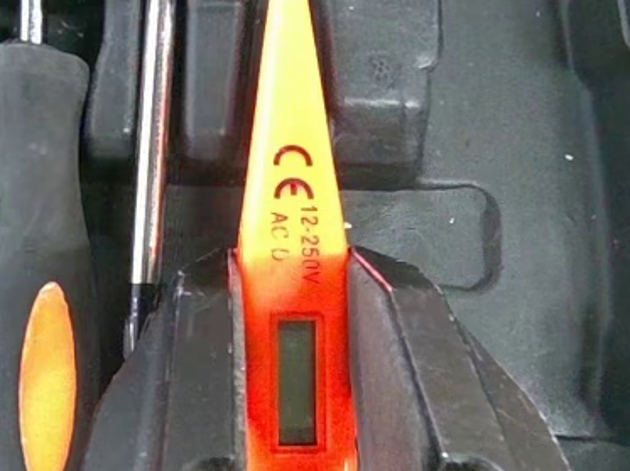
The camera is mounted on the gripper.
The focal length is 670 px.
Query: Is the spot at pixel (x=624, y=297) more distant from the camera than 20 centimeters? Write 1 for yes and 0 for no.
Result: 0
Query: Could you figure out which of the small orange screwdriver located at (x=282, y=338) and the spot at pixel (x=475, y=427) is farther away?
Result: the small orange screwdriver located at (x=282, y=338)
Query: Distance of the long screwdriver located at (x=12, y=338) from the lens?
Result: 8.9 centimeters
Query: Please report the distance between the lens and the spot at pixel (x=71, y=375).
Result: 9.4 centimeters
